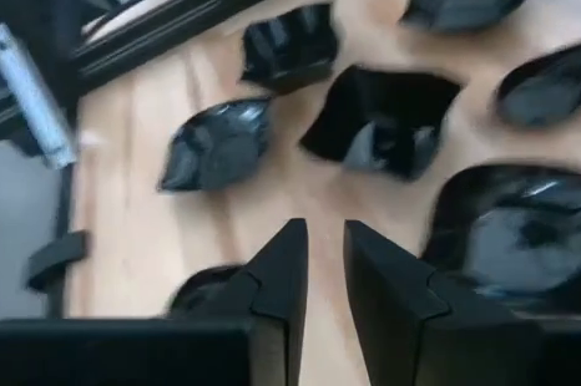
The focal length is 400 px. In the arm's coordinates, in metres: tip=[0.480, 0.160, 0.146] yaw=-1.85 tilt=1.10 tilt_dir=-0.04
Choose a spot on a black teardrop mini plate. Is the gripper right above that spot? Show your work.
Black teardrop mini plate: at (529, 233)
Going straight down, the gripper lands at: (421, 358)
Error right in the picture ≈ 0.065 m
Error up in the picture ≈ 0.045 m
Picture right, in the arm's axes = (cos(yaw), sin(yaw)) = (cos(-1.85), sin(-1.85)) = (-0.276, -0.961)
Picture up, in the arm's axes = (-sin(yaw), cos(yaw)) = (0.961, -0.276)
Move = error right × picture right + error up × picture up = 0.065 × (-0.276, -0.961) + 0.045 × (0.961, -0.276) = (0.025, -0.075) m
Goal = tip + move = (0.480, 0.160) + (0.025, -0.075) = (0.505, 0.085) m
Length of the move = √(0.025² + (-0.075)²) = 0.079 m
Lined up (within 0.02 m)? 0.079 ≥ 0.02, so no
